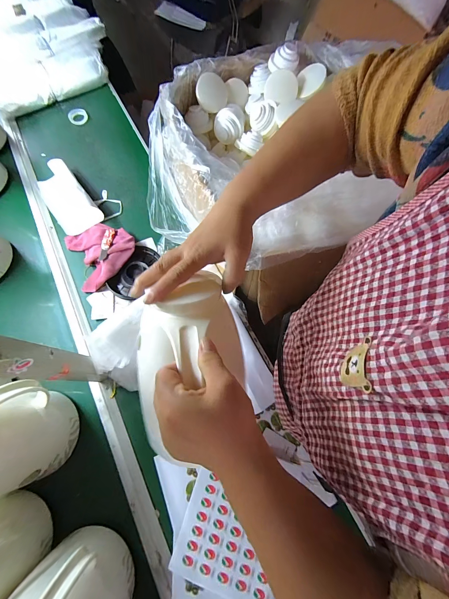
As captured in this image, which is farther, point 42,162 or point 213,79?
point 42,162

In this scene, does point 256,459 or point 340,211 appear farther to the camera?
point 340,211

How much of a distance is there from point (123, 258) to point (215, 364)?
0.487m

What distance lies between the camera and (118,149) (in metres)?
0.809

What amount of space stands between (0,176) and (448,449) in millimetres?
1079

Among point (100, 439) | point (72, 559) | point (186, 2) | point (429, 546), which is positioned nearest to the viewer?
point (429, 546)

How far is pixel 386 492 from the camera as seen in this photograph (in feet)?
0.651

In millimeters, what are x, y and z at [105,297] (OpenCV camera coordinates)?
(-293, -4, 625)

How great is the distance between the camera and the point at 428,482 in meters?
0.170

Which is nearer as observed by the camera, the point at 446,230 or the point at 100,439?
the point at 446,230

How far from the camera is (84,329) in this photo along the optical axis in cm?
59.7

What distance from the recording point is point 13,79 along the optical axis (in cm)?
81.5

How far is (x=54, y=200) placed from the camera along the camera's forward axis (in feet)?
2.344

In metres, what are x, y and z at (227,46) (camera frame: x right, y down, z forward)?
(0.021, -1.856, 1.853)

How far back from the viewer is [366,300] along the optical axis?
249 millimetres

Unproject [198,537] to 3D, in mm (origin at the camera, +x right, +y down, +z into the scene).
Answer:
(-48, 432, 460)

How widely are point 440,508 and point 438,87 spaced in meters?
0.311

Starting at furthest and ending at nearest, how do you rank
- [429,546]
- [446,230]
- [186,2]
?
[186,2] → [446,230] → [429,546]

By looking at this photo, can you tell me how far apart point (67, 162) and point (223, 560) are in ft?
3.414

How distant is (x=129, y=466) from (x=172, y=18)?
7.813 ft

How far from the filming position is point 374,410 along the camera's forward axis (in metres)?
0.214

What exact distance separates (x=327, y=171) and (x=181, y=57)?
2239mm

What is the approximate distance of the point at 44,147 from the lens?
2.609ft
